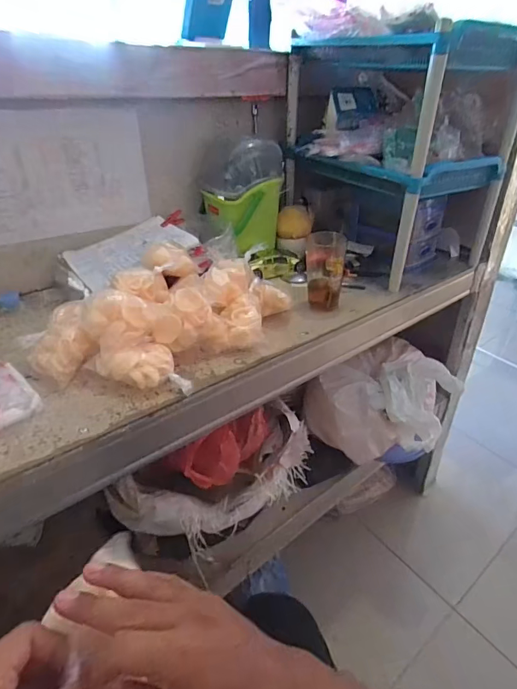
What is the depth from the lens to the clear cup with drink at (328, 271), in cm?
75.6
